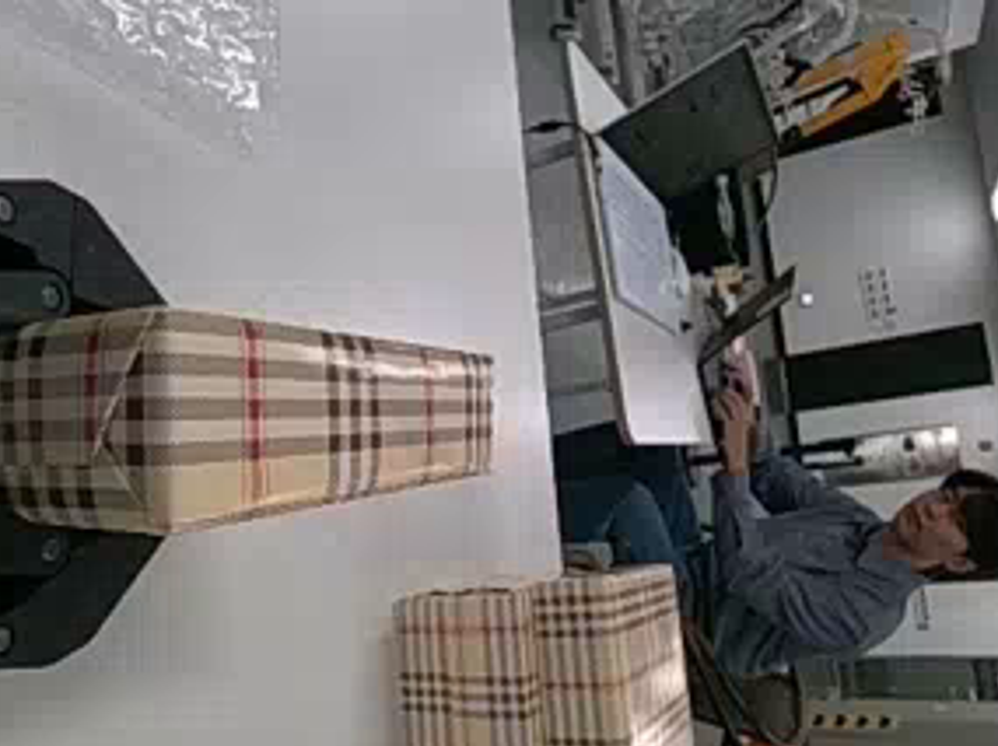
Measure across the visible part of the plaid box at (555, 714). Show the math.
True span ≈ 12.4 cm
Endpoints: (407, 731), (689, 700)
Span in the image = √((689 − 407)² + (731 − 700)²) = 284 px
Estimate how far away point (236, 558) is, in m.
0.247
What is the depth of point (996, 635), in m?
6.613
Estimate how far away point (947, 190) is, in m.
6.847
